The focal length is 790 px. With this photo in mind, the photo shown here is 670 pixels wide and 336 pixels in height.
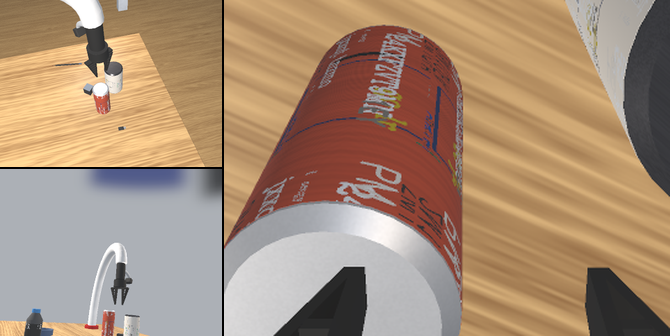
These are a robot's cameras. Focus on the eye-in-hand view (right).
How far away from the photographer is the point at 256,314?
16.3cm

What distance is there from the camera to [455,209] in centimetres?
18.8

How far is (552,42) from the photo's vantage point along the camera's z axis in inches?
10.83

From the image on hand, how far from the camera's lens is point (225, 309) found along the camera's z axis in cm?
16.3

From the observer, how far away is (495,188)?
0.30 meters

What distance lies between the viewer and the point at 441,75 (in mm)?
249

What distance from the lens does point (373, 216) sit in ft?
0.51

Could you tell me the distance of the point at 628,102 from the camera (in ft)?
0.52

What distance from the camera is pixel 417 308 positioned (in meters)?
0.16
